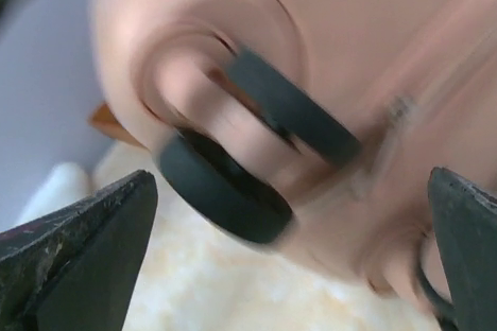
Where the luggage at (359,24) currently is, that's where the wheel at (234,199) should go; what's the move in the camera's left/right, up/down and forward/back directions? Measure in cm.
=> 4.8 centimetres right / 6.9 centimetres up / 5.7 centimetres forward
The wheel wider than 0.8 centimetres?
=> yes
